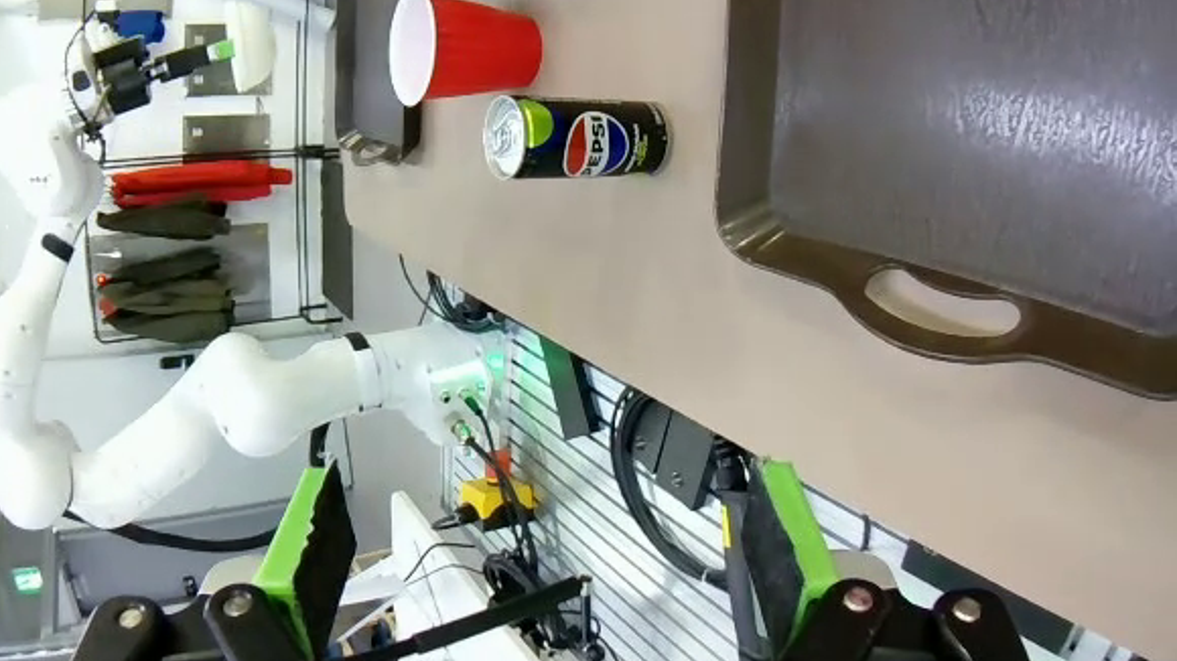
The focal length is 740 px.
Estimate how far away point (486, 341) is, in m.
1.037
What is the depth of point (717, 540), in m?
0.682
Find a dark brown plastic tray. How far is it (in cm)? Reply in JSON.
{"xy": [948, 114], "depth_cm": 30.2}
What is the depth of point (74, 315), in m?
3.993
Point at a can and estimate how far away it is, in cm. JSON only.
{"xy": [534, 136], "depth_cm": 42.3}
